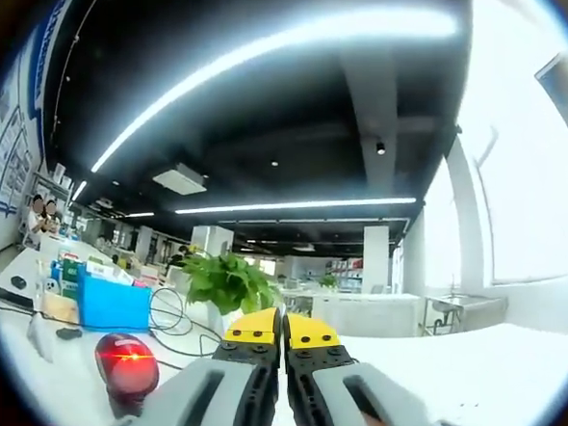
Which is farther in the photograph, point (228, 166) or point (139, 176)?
point (139, 176)

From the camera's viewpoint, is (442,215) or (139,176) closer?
(442,215)

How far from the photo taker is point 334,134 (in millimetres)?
2470

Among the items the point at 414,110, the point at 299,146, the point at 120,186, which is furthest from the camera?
the point at 120,186

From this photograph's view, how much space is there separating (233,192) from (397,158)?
3.202 meters

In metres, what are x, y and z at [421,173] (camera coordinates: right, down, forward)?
(2.334, -0.674, 2.878)

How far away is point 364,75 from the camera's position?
5.118 feet

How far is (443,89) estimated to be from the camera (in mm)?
1423

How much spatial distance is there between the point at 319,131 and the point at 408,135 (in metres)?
1.232

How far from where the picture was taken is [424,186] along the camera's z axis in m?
3.169

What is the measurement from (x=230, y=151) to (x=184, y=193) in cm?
189.0

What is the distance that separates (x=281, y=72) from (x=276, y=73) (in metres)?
0.051

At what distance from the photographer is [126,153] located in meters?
3.075

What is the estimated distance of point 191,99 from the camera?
2.081 meters

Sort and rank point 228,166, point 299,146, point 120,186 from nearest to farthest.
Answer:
point 299,146
point 228,166
point 120,186

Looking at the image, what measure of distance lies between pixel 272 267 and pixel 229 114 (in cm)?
383.1

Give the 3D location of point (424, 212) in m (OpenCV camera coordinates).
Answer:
(2.887, -0.014, 3.511)

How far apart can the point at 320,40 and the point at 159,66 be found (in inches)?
69.16

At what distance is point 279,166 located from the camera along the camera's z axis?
10.669 ft

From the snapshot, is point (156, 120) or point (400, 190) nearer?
point (156, 120)

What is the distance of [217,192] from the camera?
14.031ft

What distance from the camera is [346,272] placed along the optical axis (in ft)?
16.594

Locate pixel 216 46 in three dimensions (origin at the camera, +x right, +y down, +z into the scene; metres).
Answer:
(-0.685, -1.627, 1.425)
